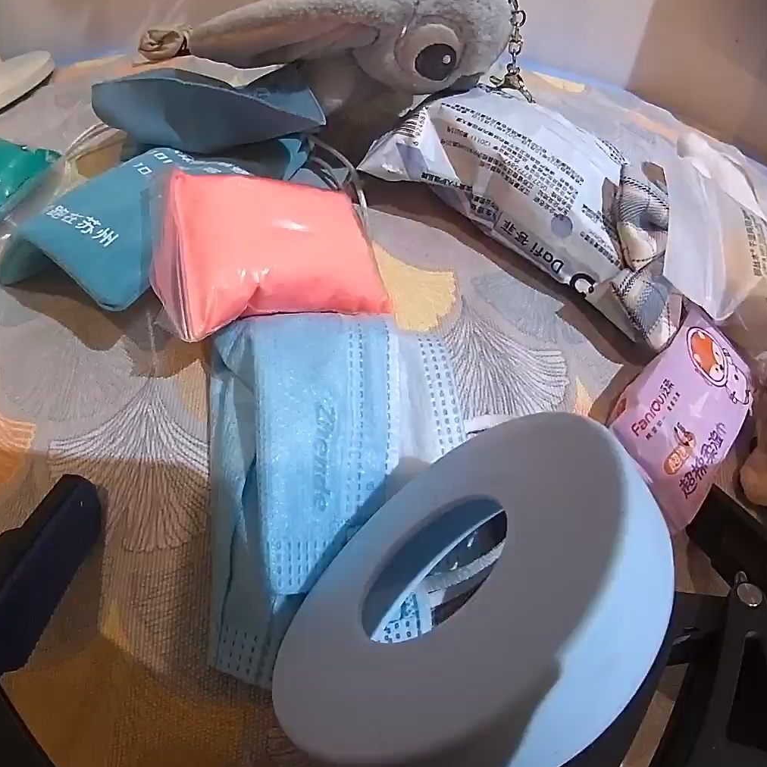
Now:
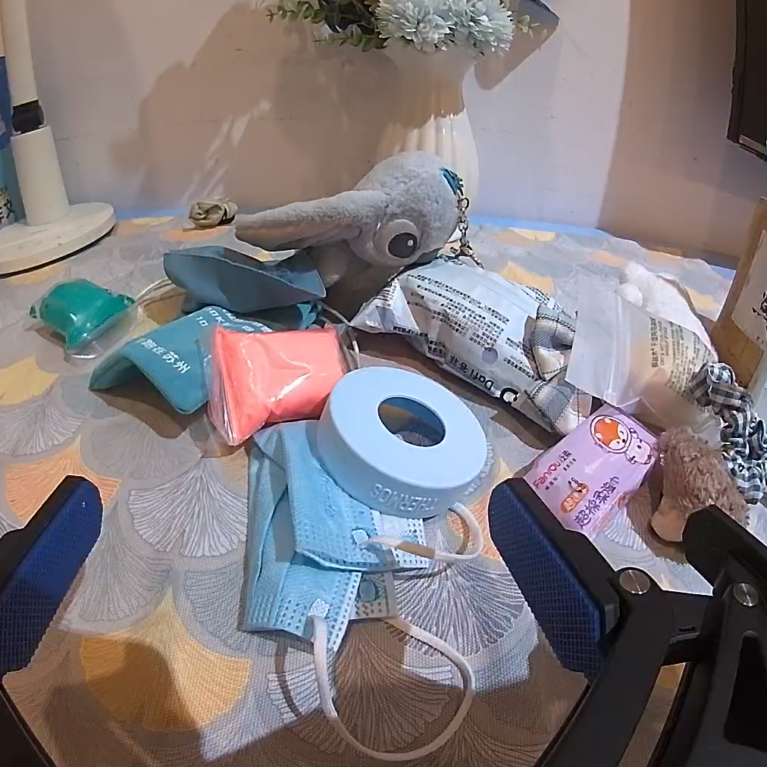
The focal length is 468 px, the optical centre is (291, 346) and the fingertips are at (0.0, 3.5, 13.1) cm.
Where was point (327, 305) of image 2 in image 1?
[324, 141]
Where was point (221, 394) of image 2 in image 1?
[176, 268]
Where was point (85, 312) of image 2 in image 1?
out of view
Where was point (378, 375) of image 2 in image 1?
[400, 241]
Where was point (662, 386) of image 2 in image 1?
[762, 302]
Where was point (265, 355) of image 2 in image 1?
[245, 205]
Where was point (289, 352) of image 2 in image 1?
[278, 201]
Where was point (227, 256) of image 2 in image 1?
[180, 77]
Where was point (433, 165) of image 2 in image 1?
out of view
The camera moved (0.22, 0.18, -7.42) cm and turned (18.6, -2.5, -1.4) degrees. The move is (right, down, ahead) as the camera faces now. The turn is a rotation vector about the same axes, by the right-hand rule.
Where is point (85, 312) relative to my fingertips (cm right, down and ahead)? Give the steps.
Same point in image 1: out of view, so can't triangulate
Estimated depth ≈ 25.4 cm
Right of the camera ≈ -12.1 cm
Down from the camera ≈ -2.0 cm
From the fingertips = (right, down, depth) - fingertips = (-12.1, -2.0, 25.4) - (0.0, 3.5, 13.1) = (-12.1, -5.5, 12.3) cm
Is that point where the fingertips would close? no
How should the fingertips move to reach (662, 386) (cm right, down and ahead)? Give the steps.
Same point in image 1: (762, 302)
Lens distortion: too large to triangulate
Estimated depth ≈ 17.0 cm
Right of the camera ≈ 17.7 cm
Down from the camera ≈ 1.9 cm
From the fingertips = (right, down, depth) - fingertips = (17.7, 1.9, 17.0) - (0.0, 3.5, 13.1) = (17.7, -1.6, 3.9) cm
Is that point where the fingertips would close? no
